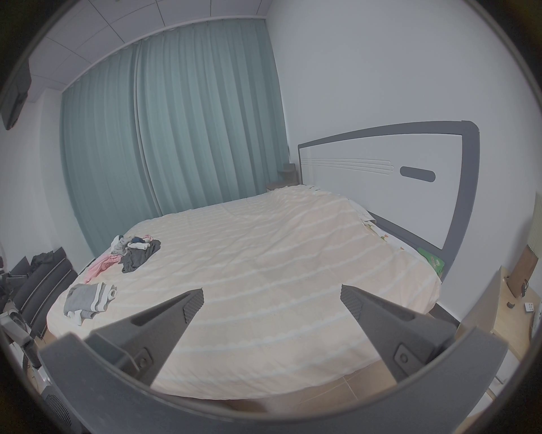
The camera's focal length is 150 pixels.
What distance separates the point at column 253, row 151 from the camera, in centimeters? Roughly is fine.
170cm.
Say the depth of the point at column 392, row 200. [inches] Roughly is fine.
21in.
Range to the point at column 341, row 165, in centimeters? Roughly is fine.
85cm.
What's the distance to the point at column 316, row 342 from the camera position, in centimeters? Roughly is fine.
24cm.
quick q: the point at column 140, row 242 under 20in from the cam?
No.
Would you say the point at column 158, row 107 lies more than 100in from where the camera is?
No.
